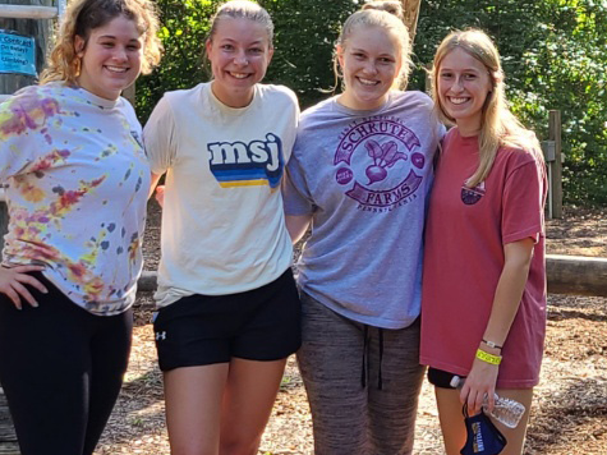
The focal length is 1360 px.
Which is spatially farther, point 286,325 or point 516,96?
point 516,96

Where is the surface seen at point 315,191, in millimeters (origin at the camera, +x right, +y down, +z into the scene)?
(33, -99, 3685)

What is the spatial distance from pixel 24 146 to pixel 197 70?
15466 mm

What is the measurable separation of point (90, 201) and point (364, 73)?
790 mm

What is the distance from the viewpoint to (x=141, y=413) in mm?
6700

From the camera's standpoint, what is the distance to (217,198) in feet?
11.7

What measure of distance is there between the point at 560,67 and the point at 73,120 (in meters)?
14.4

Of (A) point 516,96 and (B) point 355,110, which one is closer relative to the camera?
(B) point 355,110

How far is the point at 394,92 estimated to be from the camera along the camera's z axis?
377 cm

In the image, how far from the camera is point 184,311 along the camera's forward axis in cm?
355

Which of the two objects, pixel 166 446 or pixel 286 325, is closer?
pixel 286 325

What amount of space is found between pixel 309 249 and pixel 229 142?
0.38 metres

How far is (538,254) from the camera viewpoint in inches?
141

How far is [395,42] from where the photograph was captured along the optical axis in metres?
3.66

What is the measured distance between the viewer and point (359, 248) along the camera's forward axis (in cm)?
365

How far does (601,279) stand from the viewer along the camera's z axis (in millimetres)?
8729

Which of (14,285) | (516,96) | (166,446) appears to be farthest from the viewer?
(516,96)

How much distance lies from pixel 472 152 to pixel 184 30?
16115mm

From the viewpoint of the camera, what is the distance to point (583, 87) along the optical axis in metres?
17.6

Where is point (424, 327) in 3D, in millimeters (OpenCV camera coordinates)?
(324, 267, 3616)

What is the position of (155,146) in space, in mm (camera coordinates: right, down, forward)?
(-385, -214, 3632)

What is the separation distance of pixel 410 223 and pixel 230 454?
78cm

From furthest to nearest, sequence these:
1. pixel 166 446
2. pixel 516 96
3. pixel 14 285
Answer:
pixel 516 96
pixel 166 446
pixel 14 285
